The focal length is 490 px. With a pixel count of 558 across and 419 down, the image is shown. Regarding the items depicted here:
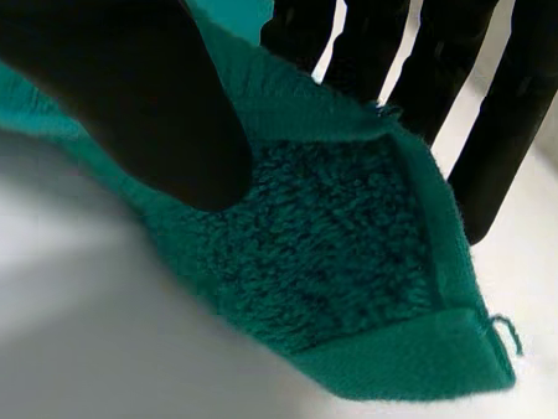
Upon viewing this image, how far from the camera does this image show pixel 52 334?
0.426ft

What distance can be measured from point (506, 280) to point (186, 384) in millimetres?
225

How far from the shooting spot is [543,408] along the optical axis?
0.728 ft

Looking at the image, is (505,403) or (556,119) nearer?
(505,403)

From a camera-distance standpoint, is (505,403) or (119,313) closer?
(119,313)

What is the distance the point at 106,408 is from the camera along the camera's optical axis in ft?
0.406

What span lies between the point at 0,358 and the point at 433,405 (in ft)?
0.488

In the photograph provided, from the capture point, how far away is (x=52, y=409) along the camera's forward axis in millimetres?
118

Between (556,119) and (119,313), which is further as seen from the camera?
(556,119)

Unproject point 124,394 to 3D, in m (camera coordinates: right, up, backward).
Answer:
(-0.040, -0.049, -0.128)

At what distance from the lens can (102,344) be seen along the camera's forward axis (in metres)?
0.135

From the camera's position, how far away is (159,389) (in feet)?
0.440

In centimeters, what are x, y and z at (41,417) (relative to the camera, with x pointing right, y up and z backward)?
(-5.6, -4.9, -11.6)

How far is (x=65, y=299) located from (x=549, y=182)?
526mm

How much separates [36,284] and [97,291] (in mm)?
16

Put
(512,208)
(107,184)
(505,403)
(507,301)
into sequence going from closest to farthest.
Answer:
1. (107,184)
2. (505,403)
3. (507,301)
4. (512,208)

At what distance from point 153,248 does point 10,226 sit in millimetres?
42

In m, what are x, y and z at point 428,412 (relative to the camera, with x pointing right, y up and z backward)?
(0.057, -0.078, -0.181)

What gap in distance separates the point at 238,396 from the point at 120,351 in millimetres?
37

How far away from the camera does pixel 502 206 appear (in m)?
0.379

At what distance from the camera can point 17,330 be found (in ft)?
0.414

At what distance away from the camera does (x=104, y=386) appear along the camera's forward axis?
0.418 feet

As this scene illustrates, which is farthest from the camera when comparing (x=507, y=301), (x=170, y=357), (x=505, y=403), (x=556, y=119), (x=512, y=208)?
(x=556, y=119)
